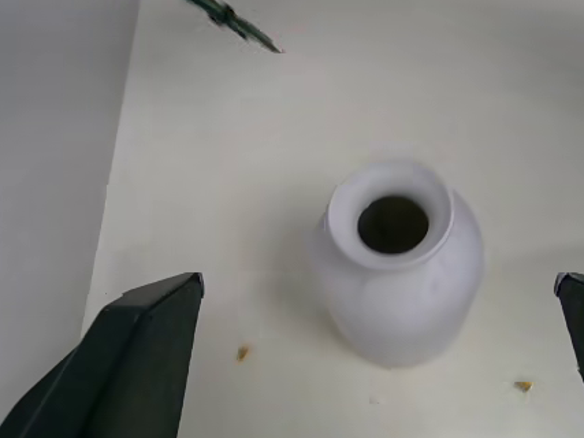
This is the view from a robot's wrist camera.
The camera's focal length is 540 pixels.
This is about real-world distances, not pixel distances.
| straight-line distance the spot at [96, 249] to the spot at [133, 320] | 32.2 cm |
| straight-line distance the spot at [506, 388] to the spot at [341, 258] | 14.3 cm |
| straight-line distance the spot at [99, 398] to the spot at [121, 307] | 1.7 cm |
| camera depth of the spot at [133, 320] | 7.2 cm |
